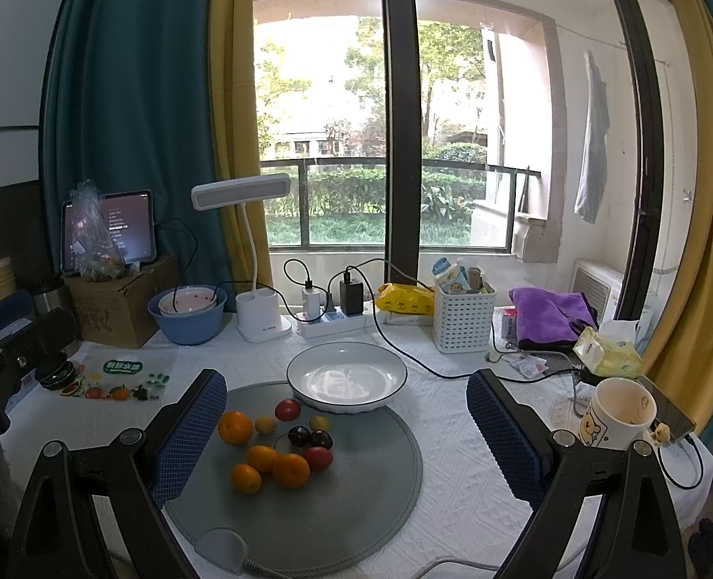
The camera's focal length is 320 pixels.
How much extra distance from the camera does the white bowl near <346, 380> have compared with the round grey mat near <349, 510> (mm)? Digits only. 210
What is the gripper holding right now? Nothing
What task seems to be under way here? Probably sorting fruit or putting it in a dish
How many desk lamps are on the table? One
